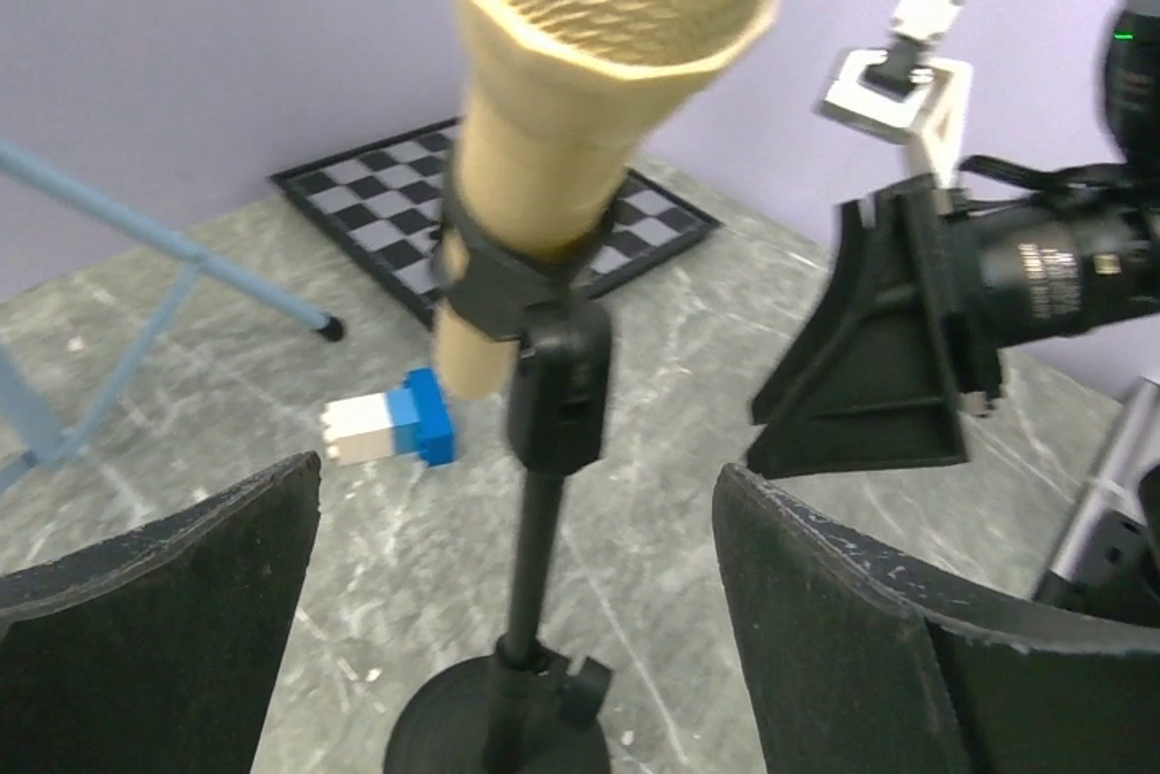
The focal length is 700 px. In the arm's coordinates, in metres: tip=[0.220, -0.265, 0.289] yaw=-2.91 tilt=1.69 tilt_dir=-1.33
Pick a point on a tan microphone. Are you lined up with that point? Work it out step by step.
Tan microphone: at (585, 65)
Spot straight below the gripper: (514, 473)
Error right in the picture ≈ 0.003 m
Error up in the picture ≈ -0.001 m
Picture right, in the arm's axes = (cos(yaw), sin(yaw)) = (cos(-2.91), sin(-2.91)) = (-0.973, -0.230)
Picture up, in the arm's axes = (-sin(yaw), cos(yaw)) = (0.230, -0.973)
Move = error right × picture right + error up × picture up = 0.003 × (-0.973, -0.230) + (-0.001) × (0.230, -0.973) = (-0.003, 0.000) m
Goal = tip + move = (0.220, -0.265) + (-0.003, 0.000) = (0.217, -0.265) m
Distance to move = √((-0.003)² + 0.000²) = 0.003 m
Lined up (within 0.02 m)? 0.003 < 0.02, so yes
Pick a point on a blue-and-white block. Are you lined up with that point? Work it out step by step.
Blue-and-white block: at (390, 423)
Spot straight below the gripper: (514, 473)
Error right in the picture ≈ -0.075 m
Error up in the picture ≈ 0.223 m
Picture right, in the arm's axes = (cos(yaw), sin(yaw)) = (cos(-2.91), sin(-2.91)) = (-0.973, -0.230)
Picture up, in the arm's axes = (-sin(yaw), cos(yaw)) = (0.230, -0.973)
Move = error right × picture right + error up × picture up = -0.075 × (-0.973, -0.230) + 0.223 × (0.230, -0.973) = (0.124, -0.200) m
Goal = tip + move = (0.220, -0.265) + (0.124, -0.200) = (0.344, -0.465) m
Distance to move = √(0.124² + (-0.200)²) = 0.235 m
Lined up (within 0.02 m)? 0.235 ≥ 0.02, so no
